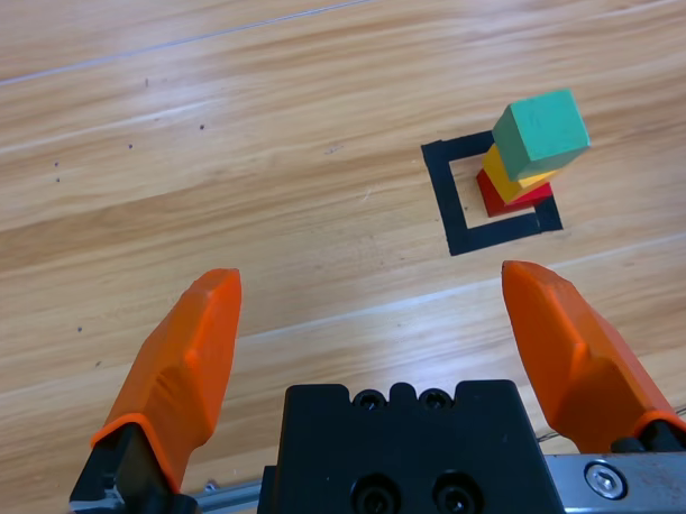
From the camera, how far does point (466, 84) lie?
1.322 feet

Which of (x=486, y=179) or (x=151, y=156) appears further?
(x=151, y=156)

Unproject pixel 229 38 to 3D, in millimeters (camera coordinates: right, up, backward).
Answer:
(-107, 207, -415)

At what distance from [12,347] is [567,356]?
1.434 ft

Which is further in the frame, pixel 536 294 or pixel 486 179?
pixel 486 179

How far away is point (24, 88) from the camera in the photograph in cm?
41.2

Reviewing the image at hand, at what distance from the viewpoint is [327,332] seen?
37.3 cm

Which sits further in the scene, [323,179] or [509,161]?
[323,179]

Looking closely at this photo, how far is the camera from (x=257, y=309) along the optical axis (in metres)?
0.377

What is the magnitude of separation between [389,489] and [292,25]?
1.431ft

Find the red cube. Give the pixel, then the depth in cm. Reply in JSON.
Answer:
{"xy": [493, 200], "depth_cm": 36.8}

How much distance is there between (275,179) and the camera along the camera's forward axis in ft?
1.292

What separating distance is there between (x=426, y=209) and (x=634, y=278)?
0.618ft

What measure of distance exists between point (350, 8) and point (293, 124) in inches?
5.04

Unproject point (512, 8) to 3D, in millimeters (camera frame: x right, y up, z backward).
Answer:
(160, 236, -413)

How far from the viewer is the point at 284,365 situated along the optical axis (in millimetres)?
369

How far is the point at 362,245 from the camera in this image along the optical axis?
38.3 centimetres

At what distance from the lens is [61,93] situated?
1.347 ft
